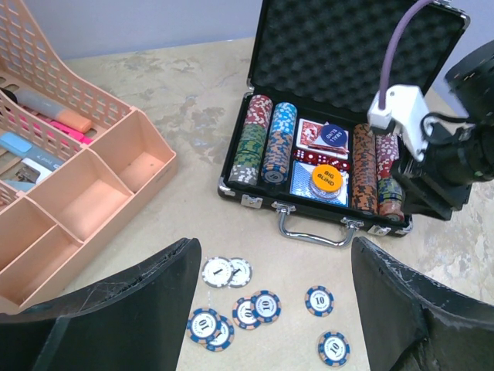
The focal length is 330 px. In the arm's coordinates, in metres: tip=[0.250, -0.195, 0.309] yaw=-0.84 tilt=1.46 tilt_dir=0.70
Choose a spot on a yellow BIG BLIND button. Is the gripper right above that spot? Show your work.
Yellow BIG BLIND button: pixel (326, 175)
Spot straight below the gripper: (225, 355)
Gap right in the image ~ 0.122 m
Gap up in the image ~ 0.248 m
Image right, in the arm's axes = (cos(yaw), sin(yaw)) = (cos(-0.84), sin(-0.84)) = (0.667, -0.745)
Image up, in the arm's axes = (-sin(yaw), cos(yaw)) = (0.745, 0.667)
Move = gap right * image right + gap up * image up = 0.122 * (0.667, -0.745) + 0.248 * (0.745, 0.667) = (0.266, 0.075) m
Target = tip + move = (0.250, -0.195) + (0.266, 0.075) = (0.516, -0.120) m
Distance to move = sqrt(0.266**2 + 0.075**2) = 0.276 m
Lined up (within 0.02 m)? 0.276 >= 0.02, so no
